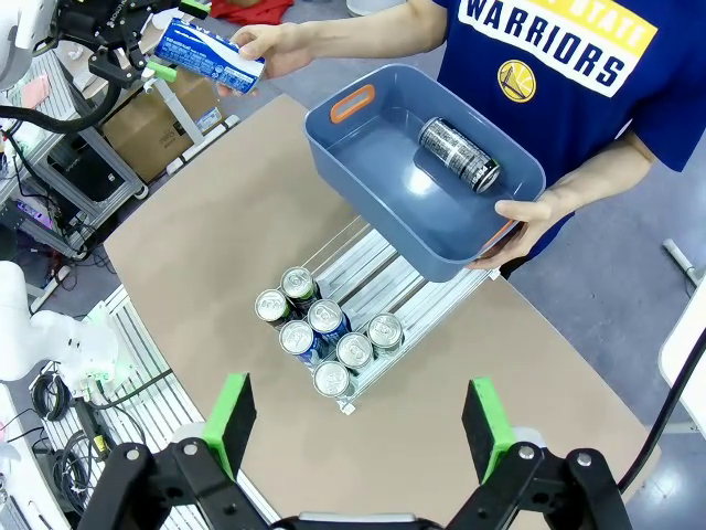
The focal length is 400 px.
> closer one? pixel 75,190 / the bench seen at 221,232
The bench seen at 221,232, I think.
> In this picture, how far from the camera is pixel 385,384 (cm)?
Maybe 67.5 cm.
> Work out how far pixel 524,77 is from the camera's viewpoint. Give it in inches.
Its depth is about 18.9 in.
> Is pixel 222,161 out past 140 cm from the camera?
No.
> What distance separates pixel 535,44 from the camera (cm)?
About 42.5 cm.
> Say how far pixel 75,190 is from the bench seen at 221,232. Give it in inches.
~52.2 in
